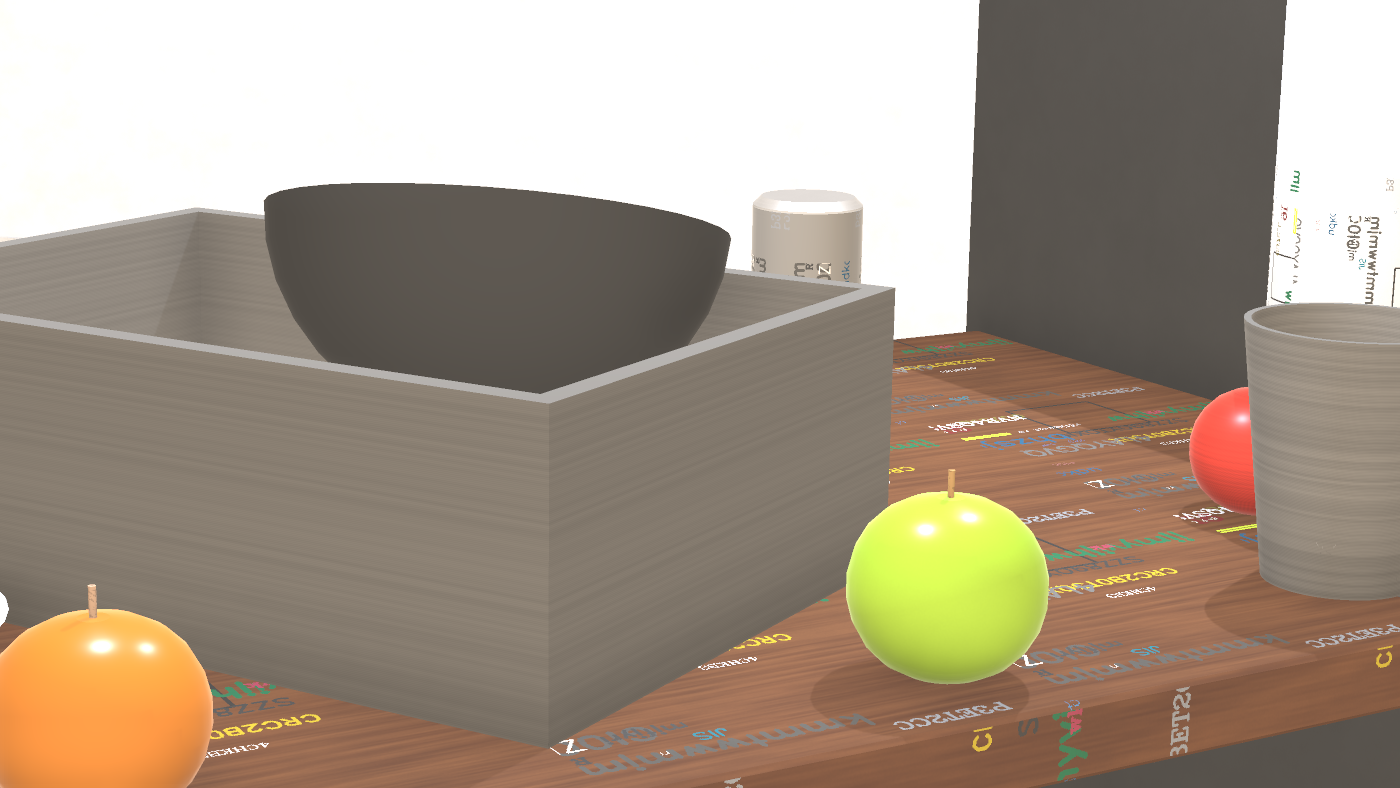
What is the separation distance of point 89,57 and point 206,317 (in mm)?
2466

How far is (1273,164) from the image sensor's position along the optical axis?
1325 millimetres

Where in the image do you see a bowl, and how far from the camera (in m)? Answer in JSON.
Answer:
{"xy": [489, 280], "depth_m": 0.925}

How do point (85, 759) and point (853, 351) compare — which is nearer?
point (85, 759)

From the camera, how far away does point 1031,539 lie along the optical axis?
0.903m

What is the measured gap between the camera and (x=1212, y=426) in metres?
1.134

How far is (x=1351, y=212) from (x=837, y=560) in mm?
309

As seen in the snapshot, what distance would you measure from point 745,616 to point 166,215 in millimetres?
401

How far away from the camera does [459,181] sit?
363.2 centimetres

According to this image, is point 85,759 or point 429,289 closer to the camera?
point 85,759

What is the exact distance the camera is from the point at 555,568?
2.738 ft

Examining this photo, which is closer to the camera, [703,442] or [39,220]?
[703,442]

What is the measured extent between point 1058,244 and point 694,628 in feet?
2.071

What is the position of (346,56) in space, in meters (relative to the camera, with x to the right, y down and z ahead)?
(-0.508, -0.485, 3.583)

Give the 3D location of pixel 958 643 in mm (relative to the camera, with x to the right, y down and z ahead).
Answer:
(92, 89, 885)

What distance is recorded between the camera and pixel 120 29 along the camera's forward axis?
11.666 feet

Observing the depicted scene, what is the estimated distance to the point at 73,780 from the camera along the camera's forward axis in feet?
2.434

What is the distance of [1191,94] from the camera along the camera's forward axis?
1376 mm
